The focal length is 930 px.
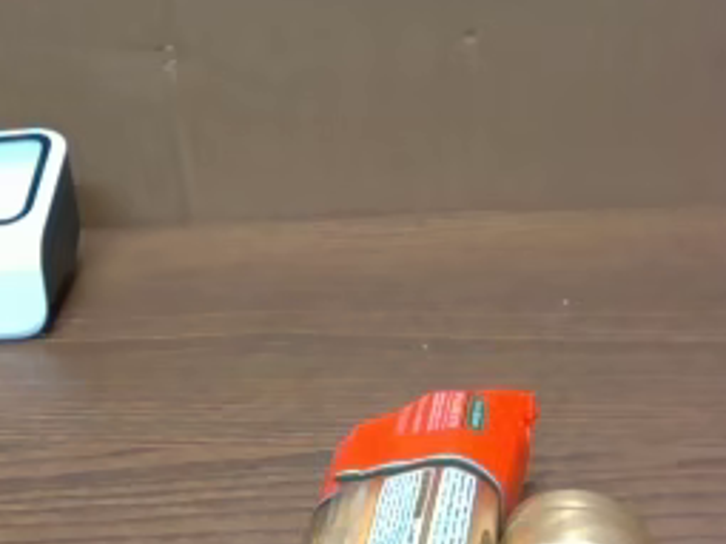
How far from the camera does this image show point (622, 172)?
627 mm

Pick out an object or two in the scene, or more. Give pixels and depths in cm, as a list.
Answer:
- gold cap [582,522]: 30.3 cm

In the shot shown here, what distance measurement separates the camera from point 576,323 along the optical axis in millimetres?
501

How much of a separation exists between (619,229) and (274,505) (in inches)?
12.34

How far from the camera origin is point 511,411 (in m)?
0.347

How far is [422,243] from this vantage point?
596mm

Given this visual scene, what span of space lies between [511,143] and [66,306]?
0.997ft

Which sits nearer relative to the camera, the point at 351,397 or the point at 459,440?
the point at 459,440

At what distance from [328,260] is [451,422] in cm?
26.0

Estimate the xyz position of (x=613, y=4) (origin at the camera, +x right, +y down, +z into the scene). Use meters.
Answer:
(0.147, -0.160, 0.581)

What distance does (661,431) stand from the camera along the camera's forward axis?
41.8 centimetres

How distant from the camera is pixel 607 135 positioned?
2.023 ft

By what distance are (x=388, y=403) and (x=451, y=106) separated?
0.803 ft

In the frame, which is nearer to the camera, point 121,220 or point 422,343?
point 422,343

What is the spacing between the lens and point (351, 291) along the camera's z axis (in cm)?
54.2

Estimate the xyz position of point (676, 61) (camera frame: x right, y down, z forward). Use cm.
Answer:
(18.6, -12.8, 59.4)

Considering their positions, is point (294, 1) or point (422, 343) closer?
point (422, 343)

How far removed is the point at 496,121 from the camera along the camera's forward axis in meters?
0.617
